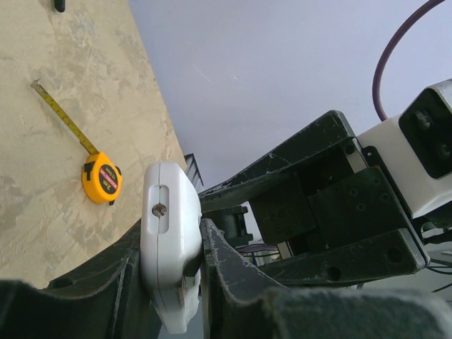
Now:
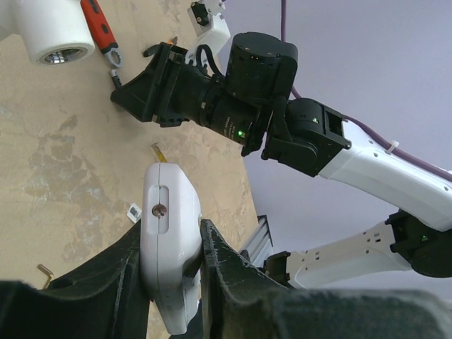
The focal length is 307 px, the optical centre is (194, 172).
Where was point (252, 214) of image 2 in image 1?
[178, 155]
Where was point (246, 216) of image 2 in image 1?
[173, 159]
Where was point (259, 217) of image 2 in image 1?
[186, 157]
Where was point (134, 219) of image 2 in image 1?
[22, 199]
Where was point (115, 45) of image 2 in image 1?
out of view
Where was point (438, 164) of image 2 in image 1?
[361, 80]
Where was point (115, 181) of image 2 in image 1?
out of view
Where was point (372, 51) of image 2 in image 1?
out of view
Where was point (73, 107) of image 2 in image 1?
out of view
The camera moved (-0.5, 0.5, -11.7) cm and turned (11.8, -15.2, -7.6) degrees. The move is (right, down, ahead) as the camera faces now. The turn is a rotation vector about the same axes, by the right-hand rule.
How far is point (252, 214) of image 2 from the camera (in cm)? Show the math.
In image 1: (178, 155)
Lens distortion: small
Corrected for the turn = (178, 155) rotated by (-11.8, 15.2, 7.6) degrees = (259, 223)
Disparity in y = 223 − 214 = 9 px, too small to triangulate
Depth ≈ 82.7 cm
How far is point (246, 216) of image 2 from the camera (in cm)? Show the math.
In image 1: (173, 159)
Lens distortion: small
Corrected for the turn = (173, 159) rotated by (-11.8, 15.2, 7.6) degrees = (253, 226)
Disparity in y = 226 − 216 = 10 px
Pixels from centre = 226 − 172 = 54 px
Depth = (focal length × move down − pixels from centre × move ahead) ÷ disparity = (307 × 0.5 − 54 × (-11.7)) ÷ 10 = (153.5 − (-631.8)) ÷ 10 = 785.3 ÷ 10 = 78.5 cm
